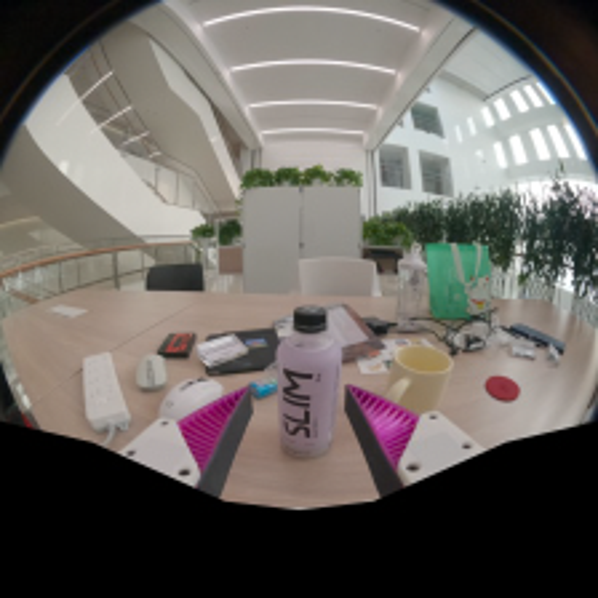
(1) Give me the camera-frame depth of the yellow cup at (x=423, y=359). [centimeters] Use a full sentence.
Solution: The range from the camera to the yellow cup at (x=423, y=359) is 32.3 cm.
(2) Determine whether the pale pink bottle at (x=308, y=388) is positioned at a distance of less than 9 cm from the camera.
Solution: no
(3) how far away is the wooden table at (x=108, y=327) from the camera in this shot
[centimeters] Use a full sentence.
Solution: In camera coordinates, the wooden table at (x=108, y=327) has a depth of 57.5 cm.
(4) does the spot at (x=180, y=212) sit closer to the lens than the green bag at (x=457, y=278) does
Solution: no
